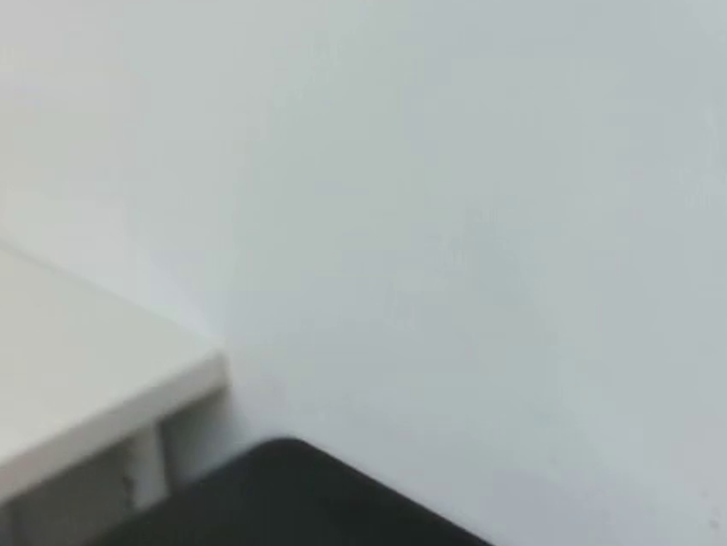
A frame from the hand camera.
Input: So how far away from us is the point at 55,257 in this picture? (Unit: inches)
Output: 41.0
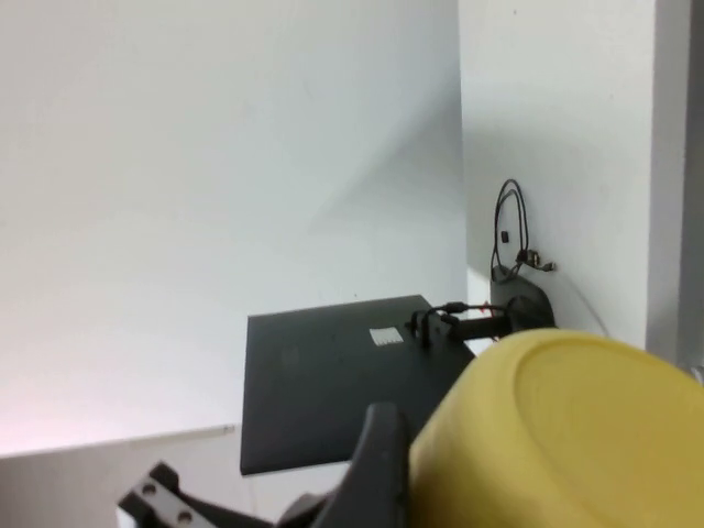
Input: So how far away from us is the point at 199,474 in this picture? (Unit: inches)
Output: 47.9
